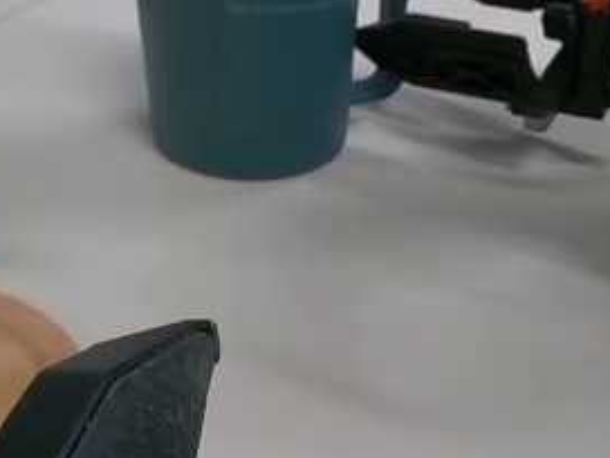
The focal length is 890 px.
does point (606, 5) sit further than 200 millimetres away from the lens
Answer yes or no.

yes

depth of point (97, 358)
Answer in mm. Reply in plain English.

Maybe 85 millimetres.

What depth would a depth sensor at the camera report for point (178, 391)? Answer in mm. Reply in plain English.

I'd estimate 93 millimetres.

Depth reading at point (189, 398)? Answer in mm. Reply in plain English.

Somewhere near 96 millimetres.

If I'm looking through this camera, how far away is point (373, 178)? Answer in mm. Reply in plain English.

About 339 millimetres.

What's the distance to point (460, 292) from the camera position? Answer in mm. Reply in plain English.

About 280 millimetres.

